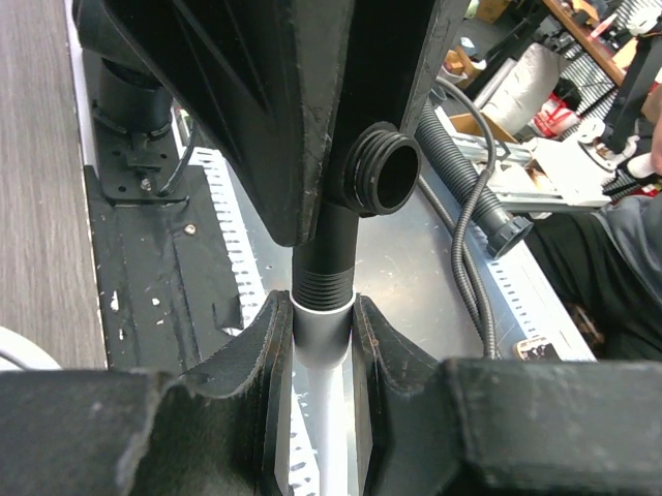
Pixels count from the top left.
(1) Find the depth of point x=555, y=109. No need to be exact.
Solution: 322 centimetres
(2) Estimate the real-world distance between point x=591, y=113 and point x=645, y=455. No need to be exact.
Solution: 395 centimetres
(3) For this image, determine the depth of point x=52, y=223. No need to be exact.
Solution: 30 centimetres
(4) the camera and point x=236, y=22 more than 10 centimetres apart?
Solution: no
